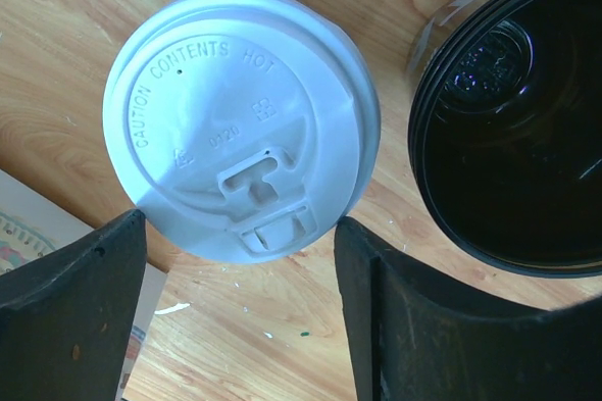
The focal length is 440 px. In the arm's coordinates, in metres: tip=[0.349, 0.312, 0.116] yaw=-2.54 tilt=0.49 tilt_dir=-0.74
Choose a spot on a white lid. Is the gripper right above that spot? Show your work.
White lid: pixel (242, 123)
Spot straight below the gripper: (239, 219)
Gap right in the picture ≈ 0.002 m
Gap up in the picture ≈ 0.036 m
Picture right, in the arm's axes = (cos(yaw), sin(yaw)) = (cos(-2.54), sin(-2.54)) = (-0.824, -0.566)
Picture up, in the arm's axes = (-sin(yaw), cos(yaw)) = (0.566, -0.824)
Move = gap right × picture right + gap up × picture up = 0.002 × (-0.824, -0.566) + 0.036 × (0.566, -0.824) = (0.019, -0.031) m
Target = tip + move = (0.349, 0.312) + (0.019, -0.031) = (0.368, 0.281) m
Distance to move = √(0.019² + (-0.031)²) = 0.036 m
Lined up (within 0.02 m)? 0.036 ≥ 0.02, so no
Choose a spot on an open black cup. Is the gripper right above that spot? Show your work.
Open black cup: pixel (554, 118)
Spot straight below the gripper: (239, 219)
Gap right in the picture ≈ 0.123 m
Gap up in the picture ≈ 0.021 m
Picture right, in the arm's axes = (cos(yaw), sin(yaw)) = (cos(-2.54), sin(-2.54)) = (-0.824, -0.566)
Picture up, in the arm's axes = (-sin(yaw), cos(yaw)) = (0.566, -0.824)
Move = gap right × picture right + gap up × picture up = 0.123 × (-0.824, -0.566) + 0.021 × (0.566, -0.824) = (-0.089, -0.087) m
Target = tip + move = (0.349, 0.312) + (-0.089, -0.087) = (0.260, 0.225) m
Distance to move = √((-0.089)² + (-0.087)²) = 0.124 m
Lined up (within 0.02 m)? 0.124 ≥ 0.02, so no
